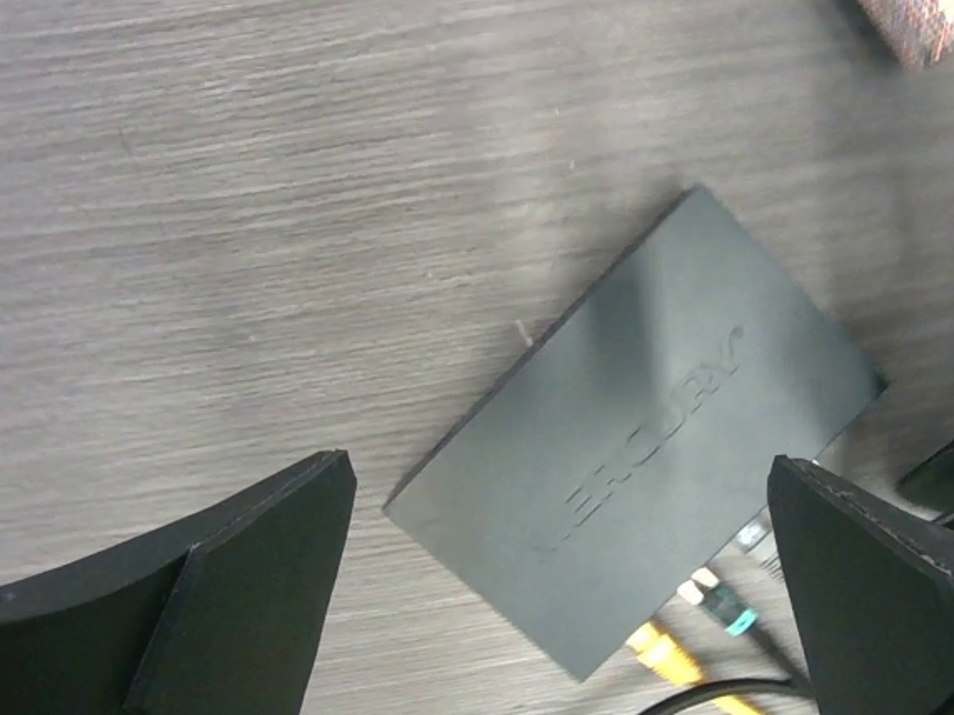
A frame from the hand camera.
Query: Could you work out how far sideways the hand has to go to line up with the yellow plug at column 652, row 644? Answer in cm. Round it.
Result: right: 3
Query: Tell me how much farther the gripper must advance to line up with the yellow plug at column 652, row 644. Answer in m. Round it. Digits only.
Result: 0.02
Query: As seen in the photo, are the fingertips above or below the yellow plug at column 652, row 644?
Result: above
